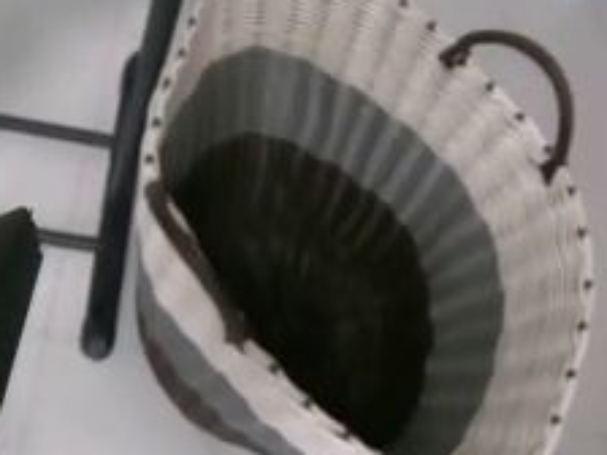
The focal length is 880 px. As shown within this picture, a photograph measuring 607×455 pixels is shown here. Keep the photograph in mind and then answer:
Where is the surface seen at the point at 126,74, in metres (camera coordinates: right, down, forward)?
(-0.233, -0.203, 1.164)

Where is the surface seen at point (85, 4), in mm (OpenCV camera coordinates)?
(-299, -309, 1217)

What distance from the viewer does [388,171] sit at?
3.189 ft

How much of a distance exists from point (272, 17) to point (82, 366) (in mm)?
479

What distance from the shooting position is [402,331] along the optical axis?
1032 millimetres

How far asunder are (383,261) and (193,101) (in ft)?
1.013

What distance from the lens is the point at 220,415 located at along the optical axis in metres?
0.909

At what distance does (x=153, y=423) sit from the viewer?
105.5 centimetres

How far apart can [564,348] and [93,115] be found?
27.52 inches

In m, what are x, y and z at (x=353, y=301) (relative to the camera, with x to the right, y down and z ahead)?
(0.064, 0.092, 1.097)

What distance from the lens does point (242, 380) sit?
725 mm

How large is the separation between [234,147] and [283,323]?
23.8cm

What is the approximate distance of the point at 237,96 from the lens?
95.9cm

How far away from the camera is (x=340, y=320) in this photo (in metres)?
1.105

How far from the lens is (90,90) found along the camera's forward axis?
1173 mm

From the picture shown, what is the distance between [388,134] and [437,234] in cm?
12.7

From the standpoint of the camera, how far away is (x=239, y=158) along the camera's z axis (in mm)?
1039
